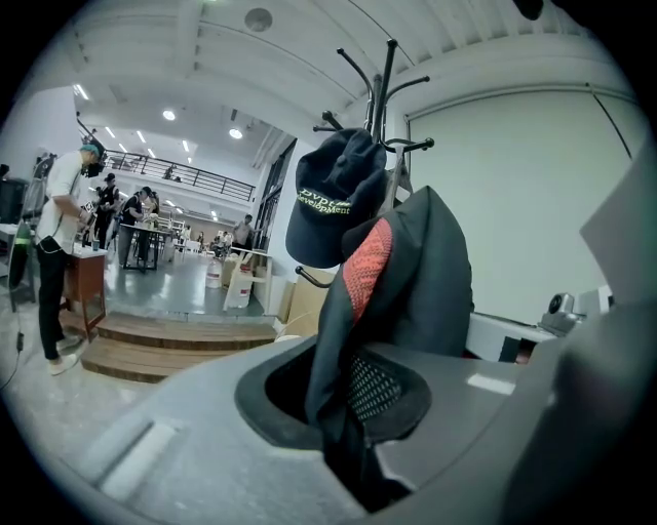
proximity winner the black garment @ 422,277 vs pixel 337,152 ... The black garment @ 422,277.
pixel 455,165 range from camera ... 798 millimeters.
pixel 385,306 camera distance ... 91 millimeters.
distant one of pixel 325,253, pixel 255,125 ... Pixel 255,125.
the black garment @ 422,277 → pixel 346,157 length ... 218 millimeters.
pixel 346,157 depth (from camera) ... 219 millimeters.
